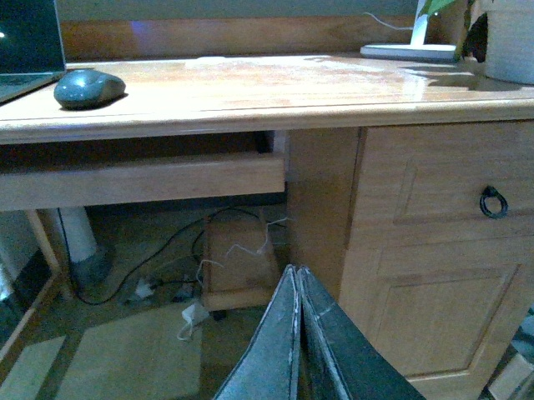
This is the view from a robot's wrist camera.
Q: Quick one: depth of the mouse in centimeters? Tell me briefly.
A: Around 36.3 cm.
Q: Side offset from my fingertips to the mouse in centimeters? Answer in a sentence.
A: That's 21.0 cm left.
